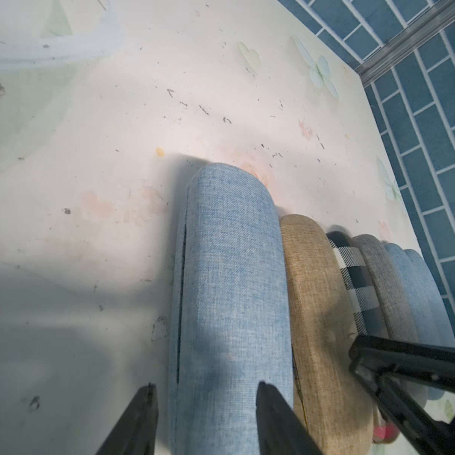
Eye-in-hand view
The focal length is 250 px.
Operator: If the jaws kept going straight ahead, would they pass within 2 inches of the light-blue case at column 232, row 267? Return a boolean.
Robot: true
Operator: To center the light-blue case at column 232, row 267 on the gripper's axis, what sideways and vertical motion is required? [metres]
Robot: 0.013 metres right; 0.020 metres up
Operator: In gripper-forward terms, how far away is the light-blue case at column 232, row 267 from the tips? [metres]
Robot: approx. 0.046 metres
